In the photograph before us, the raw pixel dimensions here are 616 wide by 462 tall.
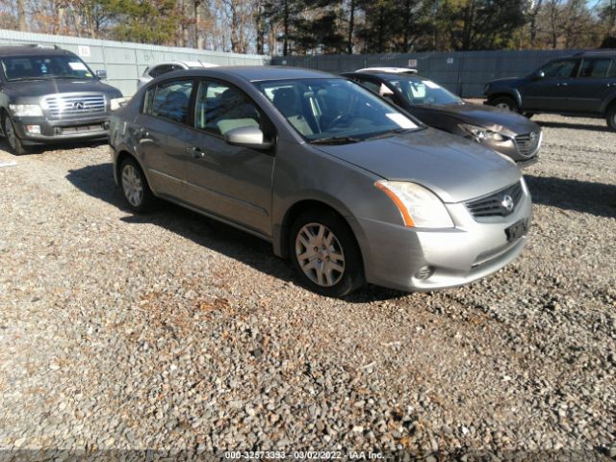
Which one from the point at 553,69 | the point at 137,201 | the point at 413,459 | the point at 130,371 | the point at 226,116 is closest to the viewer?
the point at 413,459

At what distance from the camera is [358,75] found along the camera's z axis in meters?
8.77

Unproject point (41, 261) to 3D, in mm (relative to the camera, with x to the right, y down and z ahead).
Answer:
(-2377, 271, 4469)

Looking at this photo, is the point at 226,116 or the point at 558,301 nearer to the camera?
the point at 558,301

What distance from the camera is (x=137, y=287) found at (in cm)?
397

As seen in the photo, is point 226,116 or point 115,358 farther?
point 226,116

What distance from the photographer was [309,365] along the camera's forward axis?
2984 mm

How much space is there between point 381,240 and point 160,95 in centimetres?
319

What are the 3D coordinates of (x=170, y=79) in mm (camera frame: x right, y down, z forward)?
(-1399, -1547, 5105)

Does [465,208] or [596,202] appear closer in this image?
[465,208]

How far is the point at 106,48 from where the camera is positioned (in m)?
19.0

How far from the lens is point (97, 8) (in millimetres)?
40156

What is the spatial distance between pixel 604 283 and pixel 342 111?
256 cm

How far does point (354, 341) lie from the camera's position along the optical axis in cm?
323

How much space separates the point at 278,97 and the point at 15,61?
791cm

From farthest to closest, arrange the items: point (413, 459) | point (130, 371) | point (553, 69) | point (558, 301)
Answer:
point (553, 69), point (558, 301), point (130, 371), point (413, 459)

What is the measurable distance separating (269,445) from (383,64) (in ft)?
94.8

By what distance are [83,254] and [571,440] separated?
160 inches

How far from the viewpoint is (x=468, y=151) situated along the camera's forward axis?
3988 millimetres

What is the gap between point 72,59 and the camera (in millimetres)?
10281

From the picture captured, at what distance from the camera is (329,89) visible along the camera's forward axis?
456 centimetres

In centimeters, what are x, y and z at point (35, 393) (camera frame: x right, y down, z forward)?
(-151, 90, 276)

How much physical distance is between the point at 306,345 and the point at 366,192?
1076mm
